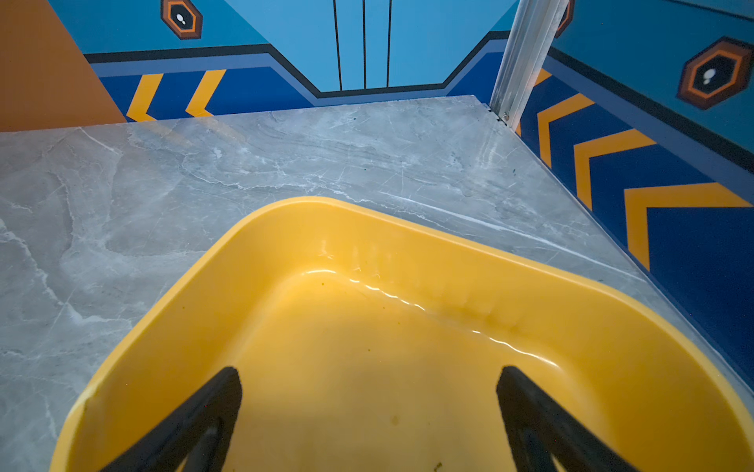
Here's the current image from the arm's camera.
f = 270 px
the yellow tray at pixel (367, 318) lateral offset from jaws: Right by 0.1 cm.
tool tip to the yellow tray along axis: 8.2 cm.
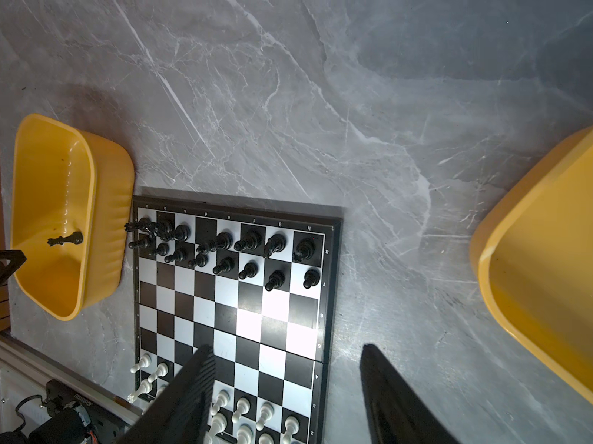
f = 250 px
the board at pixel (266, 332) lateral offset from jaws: Left by 2.1 cm.
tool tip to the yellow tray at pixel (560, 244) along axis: 10.1 cm.
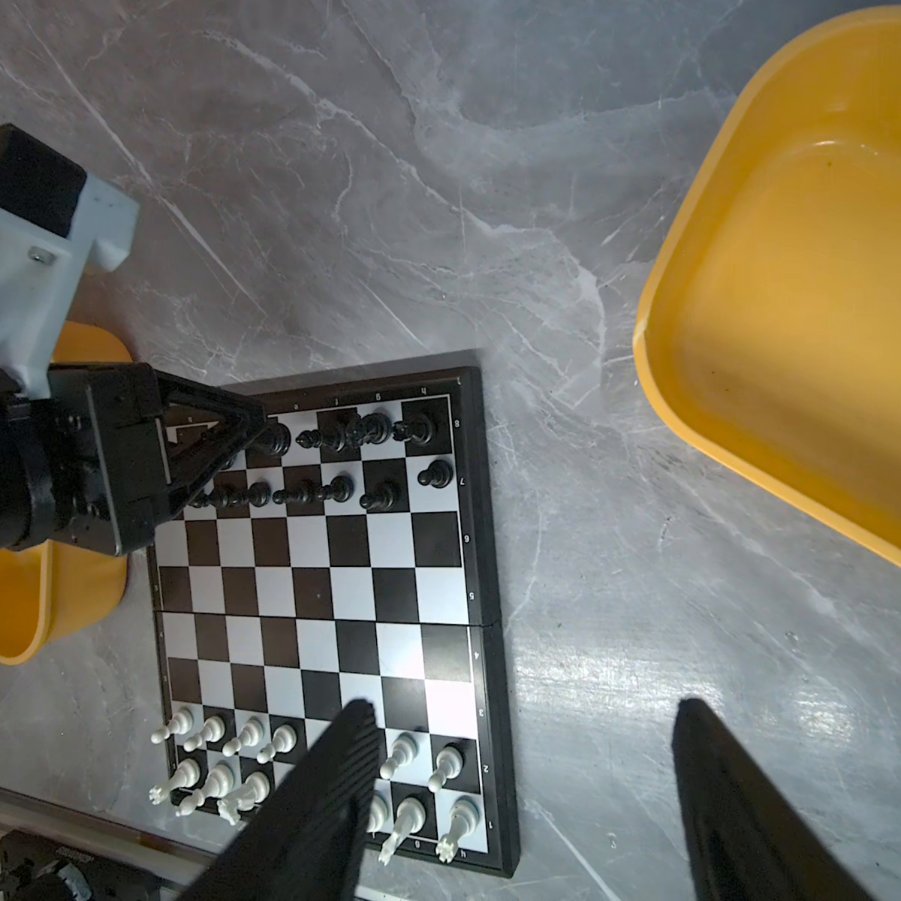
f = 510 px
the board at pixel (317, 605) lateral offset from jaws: Left by 13.3 cm.
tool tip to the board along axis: 19.1 cm.
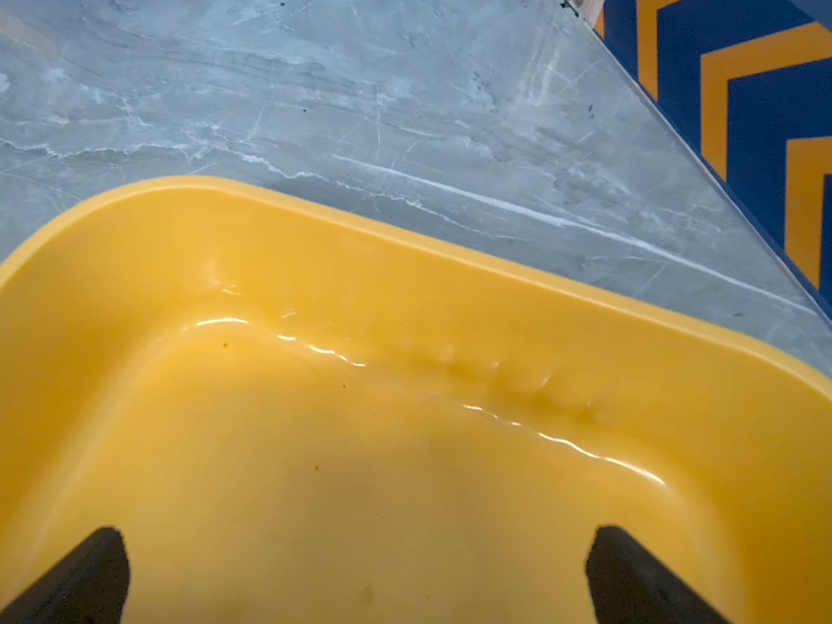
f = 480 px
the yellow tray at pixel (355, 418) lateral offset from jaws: Right by 0.1 cm.
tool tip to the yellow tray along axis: 7.5 cm.
